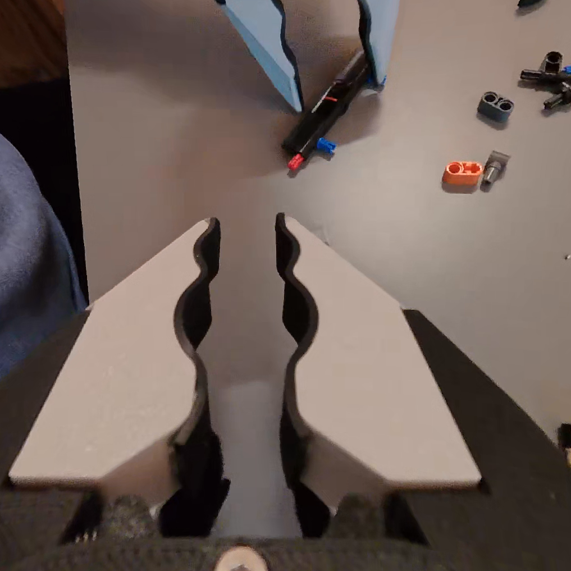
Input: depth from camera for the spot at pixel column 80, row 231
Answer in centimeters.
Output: 30 cm
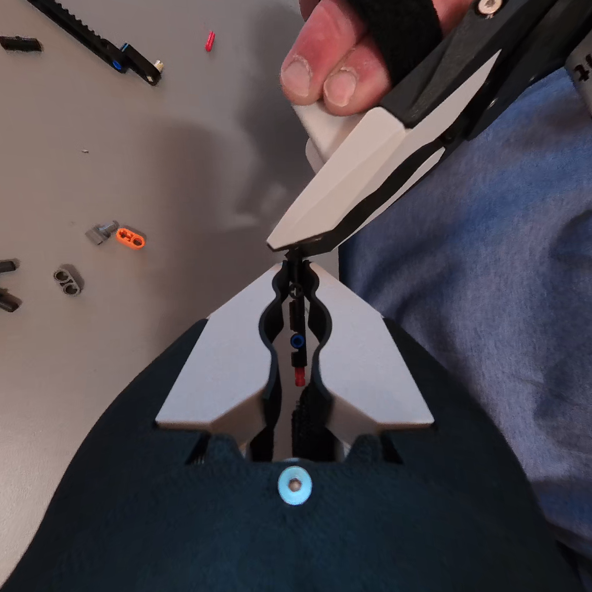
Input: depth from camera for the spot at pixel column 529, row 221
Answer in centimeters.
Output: 22 cm
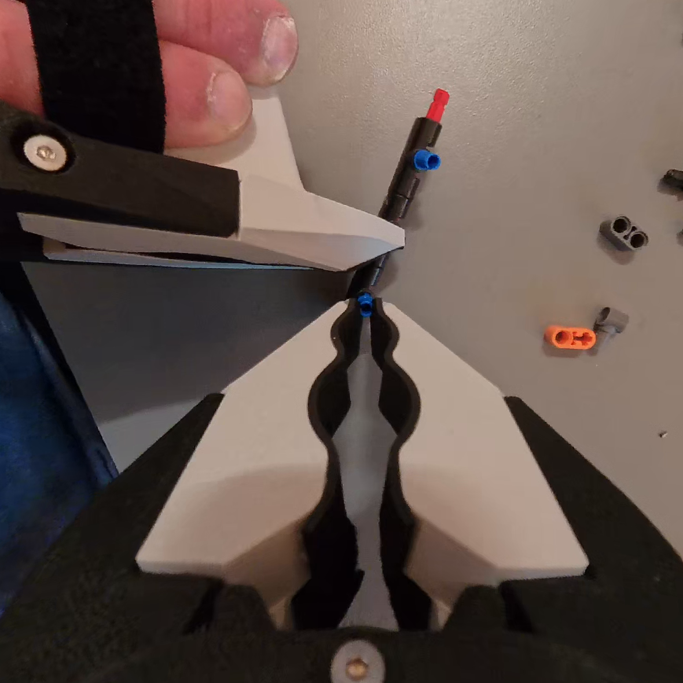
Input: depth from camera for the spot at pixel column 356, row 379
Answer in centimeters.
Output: 18 cm
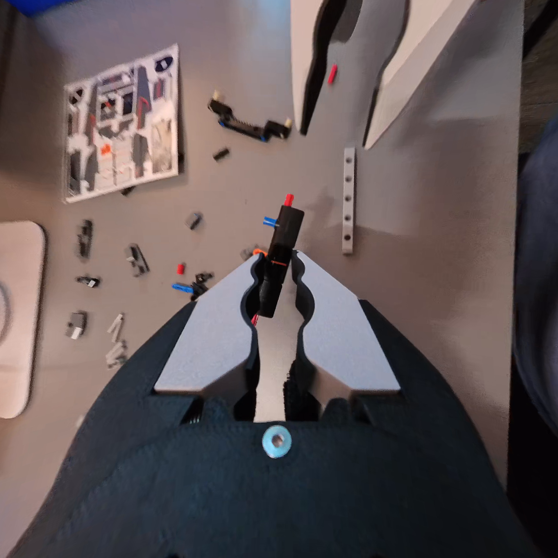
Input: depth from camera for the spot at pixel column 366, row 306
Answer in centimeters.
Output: 9 cm
